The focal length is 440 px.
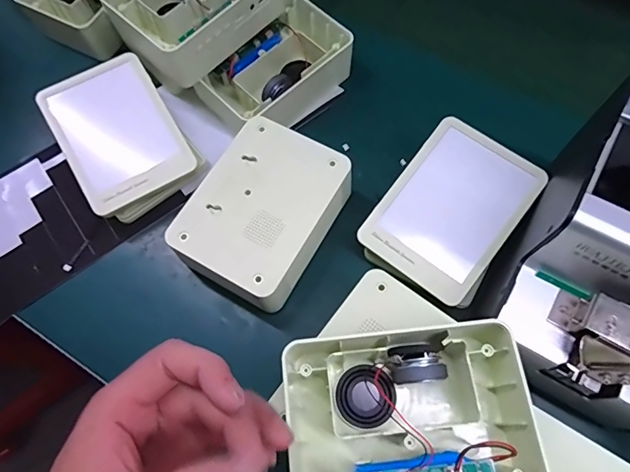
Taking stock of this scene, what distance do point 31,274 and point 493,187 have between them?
0.409 m

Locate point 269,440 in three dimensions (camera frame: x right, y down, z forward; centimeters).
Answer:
(-2.0, 9.2, 20.0)

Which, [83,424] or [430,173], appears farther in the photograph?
[430,173]

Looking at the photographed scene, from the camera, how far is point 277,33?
46.0 centimetres

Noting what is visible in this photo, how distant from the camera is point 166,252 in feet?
1.341

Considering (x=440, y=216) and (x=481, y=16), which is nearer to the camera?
(x=440, y=216)

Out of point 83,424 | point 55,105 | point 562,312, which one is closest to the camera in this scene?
point 83,424

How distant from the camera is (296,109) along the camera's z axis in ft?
1.450

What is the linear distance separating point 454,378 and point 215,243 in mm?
202

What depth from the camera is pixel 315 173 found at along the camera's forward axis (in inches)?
14.51

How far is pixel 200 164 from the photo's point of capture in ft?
1.388

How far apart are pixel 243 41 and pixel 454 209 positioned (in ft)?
0.827

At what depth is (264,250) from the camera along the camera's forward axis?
13.55 inches

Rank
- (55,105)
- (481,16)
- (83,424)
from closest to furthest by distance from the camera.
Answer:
(83,424) → (55,105) → (481,16)

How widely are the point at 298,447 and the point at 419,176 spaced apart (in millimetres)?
231

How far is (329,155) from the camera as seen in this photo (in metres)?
0.373

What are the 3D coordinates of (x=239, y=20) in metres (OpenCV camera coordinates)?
(-0.068, -0.195, 0.403)

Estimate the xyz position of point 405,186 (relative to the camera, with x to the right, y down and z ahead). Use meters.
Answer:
(0.077, -0.042, 0.378)

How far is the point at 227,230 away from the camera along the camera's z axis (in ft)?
1.169

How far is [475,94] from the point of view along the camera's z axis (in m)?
0.503

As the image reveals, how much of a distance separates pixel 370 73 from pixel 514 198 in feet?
0.718

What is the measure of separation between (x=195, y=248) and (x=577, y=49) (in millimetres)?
471

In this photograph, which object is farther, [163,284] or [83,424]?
[163,284]
